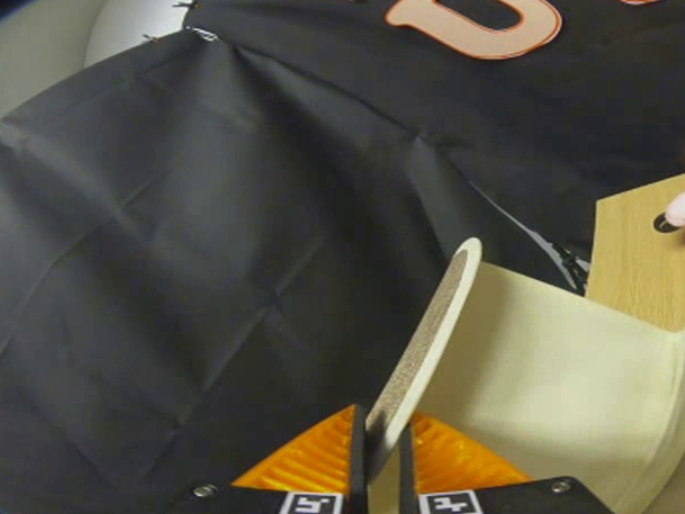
Which has the larger depth value, the spot at (333,286) or the spot at (62,316)?
Answer:
Farther: the spot at (333,286)
Which has the larger depth value, the spot at (308,226) or the spot at (278,409)?
Answer:
Farther: the spot at (308,226)
Which has the larger depth value, the spot at (170,269) or the spot at (311,285)?
Answer:
Farther: the spot at (311,285)
What's the depth to the spot at (267,274)? Round it.
Answer:
It's 52 centimetres away.
How distant is the spot at (267,274) from the spot at (311,285)? Round it.
Answer:
Looks like 7 centimetres.
